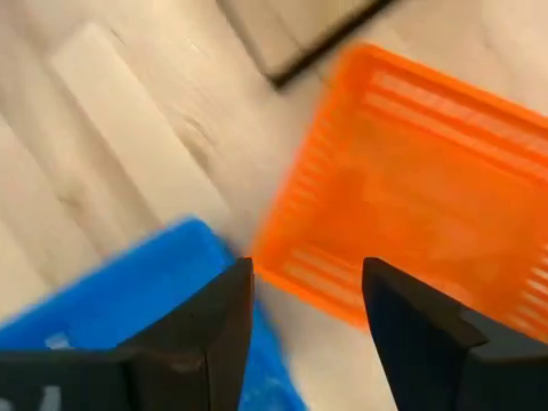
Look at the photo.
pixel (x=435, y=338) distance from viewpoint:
6.7 cm.
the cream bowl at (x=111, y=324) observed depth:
No cream bowl visible.
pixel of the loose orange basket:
(x=464, y=195)
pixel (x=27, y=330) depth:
22.1 cm.
